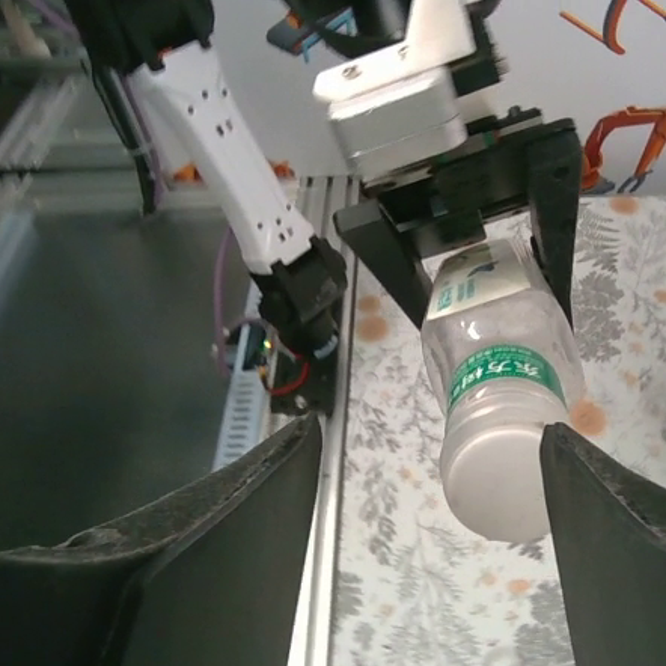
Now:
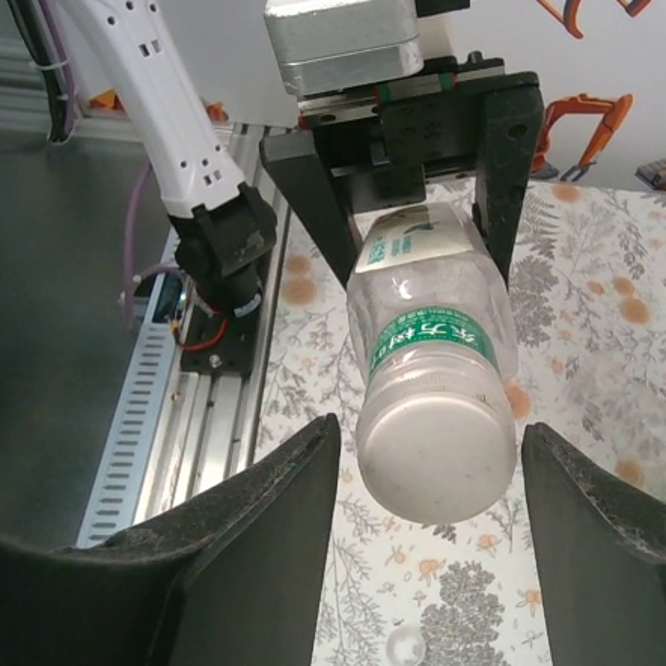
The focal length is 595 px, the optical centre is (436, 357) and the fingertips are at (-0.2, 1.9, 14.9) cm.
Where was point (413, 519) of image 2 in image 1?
[498, 540]
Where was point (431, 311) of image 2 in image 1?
[497, 349]
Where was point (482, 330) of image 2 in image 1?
[546, 362]
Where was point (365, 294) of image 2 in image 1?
[438, 338]
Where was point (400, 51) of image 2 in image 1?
[445, 129]
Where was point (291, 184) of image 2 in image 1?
[362, 247]
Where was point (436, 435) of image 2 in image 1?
[510, 463]
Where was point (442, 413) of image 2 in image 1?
[514, 443]
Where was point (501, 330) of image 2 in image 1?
[564, 358]
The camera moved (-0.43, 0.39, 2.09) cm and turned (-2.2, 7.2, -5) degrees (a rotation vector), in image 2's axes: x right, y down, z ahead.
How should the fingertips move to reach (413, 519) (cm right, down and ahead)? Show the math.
In image 1: (498, 540)
Lens distortion: too large to triangulate
Depth ≈ 15.3 cm
Right of the camera = (x − centre x) × depth ÷ focal length = (413 − 436) × 15.3 ÷ 595 = -0.6 cm
Down from the camera = (y − centre y) × depth ÷ focal length = (519 − 357) × 15.3 ÷ 595 = 4.2 cm
Offset = (right, down, depth) − fingertips = (-0.6, 4.2, 15.3) − (-0.2, 1.9, 14.9) = (-0.4, 2.3, 0.4) cm
If I closed now, would that point be between the fingertips? maybe
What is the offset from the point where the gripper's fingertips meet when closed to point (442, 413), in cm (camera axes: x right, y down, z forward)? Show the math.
In image 1: (514, 443)
Lens distortion: too large to triangulate
Depth ≈ 14.0 cm
Right of the camera = (x − centre x) × depth ÷ focal length = (442 − 436) × 14.0 ÷ 595 = 0.1 cm
Down from the camera = (y − centre y) × depth ÷ focal length = (413 − 357) × 14.0 ÷ 595 = 1.3 cm
Offset = (right, down, depth) − fingertips = (0.1, 1.3, 14.0) − (-0.2, 1.9, 14.9) = (0.3, -0.6, -0.9) cm
If I closed now, would that point be between the fingertips? maybe
